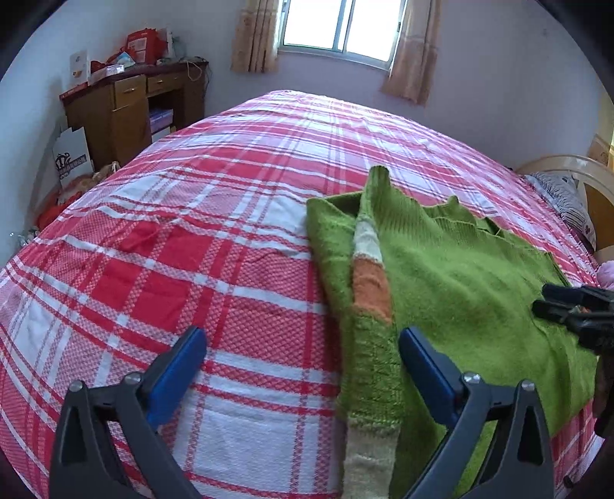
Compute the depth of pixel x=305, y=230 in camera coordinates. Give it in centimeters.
~18.0 cm.

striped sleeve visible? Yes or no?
Yes.

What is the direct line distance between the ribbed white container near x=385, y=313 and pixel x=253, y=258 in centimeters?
Ribbed white container not visible.

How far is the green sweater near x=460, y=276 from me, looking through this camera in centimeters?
~14.0 cm.

